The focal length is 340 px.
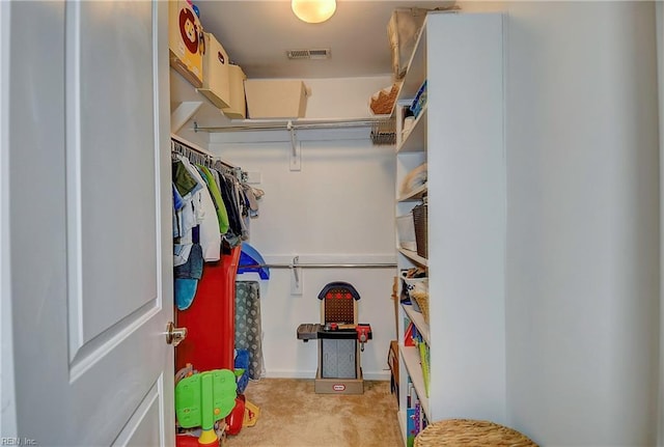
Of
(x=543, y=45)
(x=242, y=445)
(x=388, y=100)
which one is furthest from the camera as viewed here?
(x=388, y=100)

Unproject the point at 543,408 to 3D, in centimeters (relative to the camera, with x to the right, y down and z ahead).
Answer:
(63, 55, 101)

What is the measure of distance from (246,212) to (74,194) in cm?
200

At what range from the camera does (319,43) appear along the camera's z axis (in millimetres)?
2287

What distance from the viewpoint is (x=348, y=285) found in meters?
2.69

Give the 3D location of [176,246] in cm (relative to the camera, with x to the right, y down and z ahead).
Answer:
(-71, 11, 156)

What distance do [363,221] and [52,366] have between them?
8.00 ft

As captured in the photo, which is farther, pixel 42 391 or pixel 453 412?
pixel 453 412

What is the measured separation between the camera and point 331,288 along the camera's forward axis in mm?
2688

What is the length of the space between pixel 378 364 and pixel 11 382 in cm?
268

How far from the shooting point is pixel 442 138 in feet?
3.95

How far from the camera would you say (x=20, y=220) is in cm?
43

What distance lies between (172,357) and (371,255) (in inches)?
77.3

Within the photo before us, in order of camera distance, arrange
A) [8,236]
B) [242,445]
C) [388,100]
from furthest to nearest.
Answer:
[388,100] → [242,445] → [8,236]

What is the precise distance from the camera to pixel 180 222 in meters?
1.53

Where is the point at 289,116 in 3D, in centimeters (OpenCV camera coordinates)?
(-31, -80, 254)

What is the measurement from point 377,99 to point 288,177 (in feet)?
3.08

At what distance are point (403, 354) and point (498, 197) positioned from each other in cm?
110

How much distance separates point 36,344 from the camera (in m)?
0.45

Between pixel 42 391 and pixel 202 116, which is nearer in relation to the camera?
pixel 42 391

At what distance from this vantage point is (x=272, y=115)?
253cm

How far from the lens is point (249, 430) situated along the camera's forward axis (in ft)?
6.91

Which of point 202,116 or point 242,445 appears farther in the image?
point 202,116
